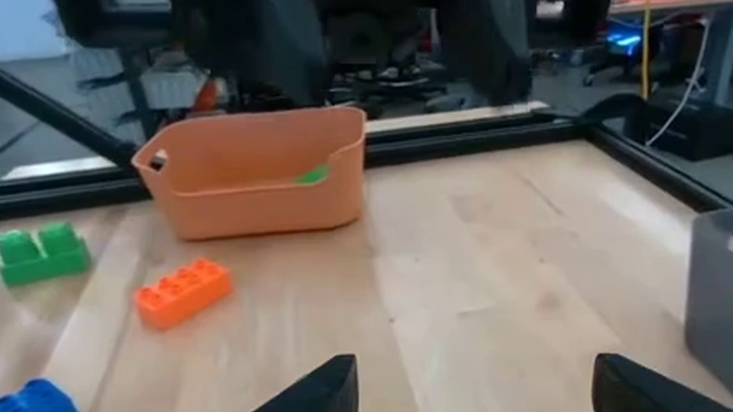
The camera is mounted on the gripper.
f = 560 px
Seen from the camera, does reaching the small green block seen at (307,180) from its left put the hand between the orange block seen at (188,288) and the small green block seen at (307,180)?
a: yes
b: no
a
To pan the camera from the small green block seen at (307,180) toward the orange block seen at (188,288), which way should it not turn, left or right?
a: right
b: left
a
